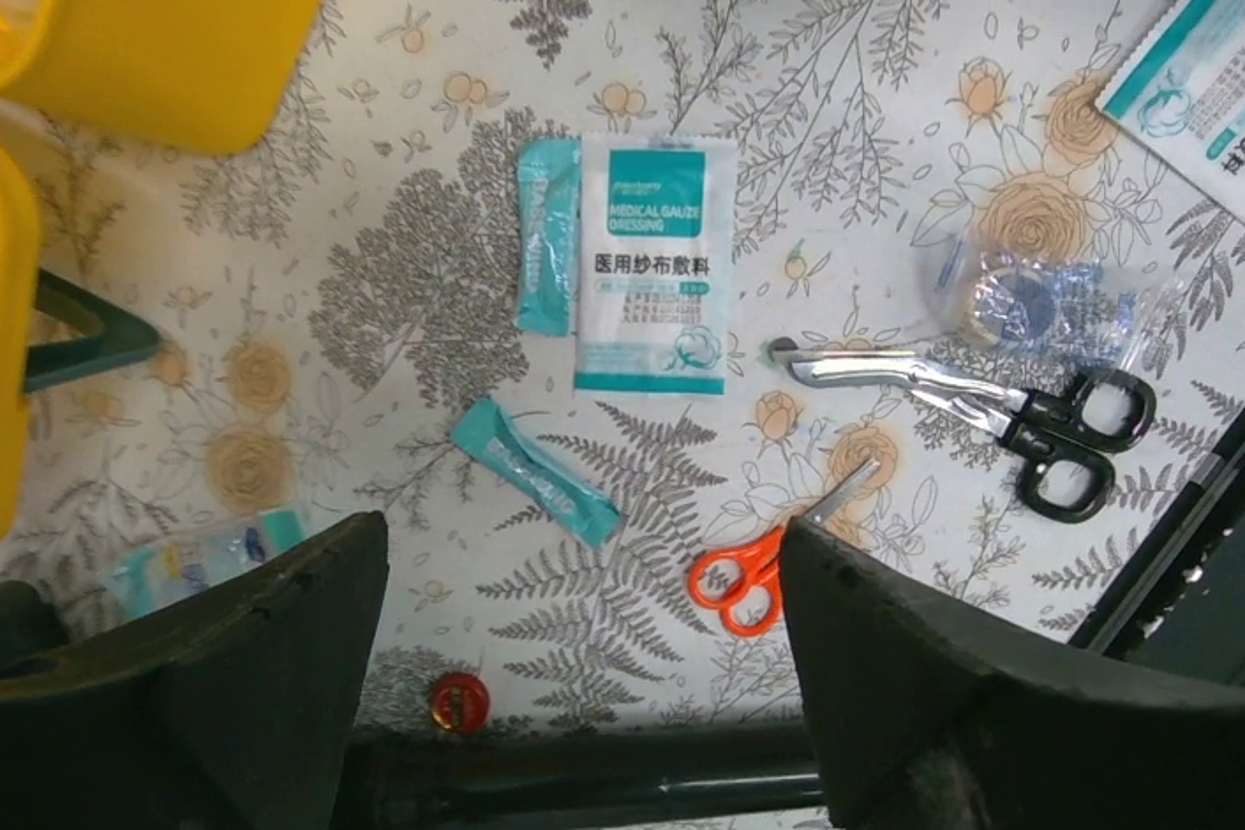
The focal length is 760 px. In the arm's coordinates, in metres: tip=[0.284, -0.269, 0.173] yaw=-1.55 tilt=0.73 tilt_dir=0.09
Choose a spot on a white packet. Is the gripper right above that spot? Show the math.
White packet: at (658, 180)
Where the gripper would land: (605, 418)
Offset right in the picture ≈ 0.019 m
Offset up in the picture ≈ 0.093 m
Picture right, in the arm's axes = (cos(yaw), sin(yaw)) = (cos(-1.55), sin(-1.55)) = (0.021, -1.000)
Picture up, in the arm's axes = (-sin(yaw), cos(yaw)) = (1.000, 0.021)
Move = offset right × picture right + offset up × picture up = 0.019 × (0.021, -1.000) + 0.093 × (1.000, 0.021) = (0.093, -0.017) m
New position = tip + move = (0.284, -0.269) + (0.093, -0.017) = (0.377, -0.286) m
Length of the move = √(0.093² + (-0.017)²) = 0.095 m
Lined up (within 0.02 m)? 0.095 ≥ 0.02, so no
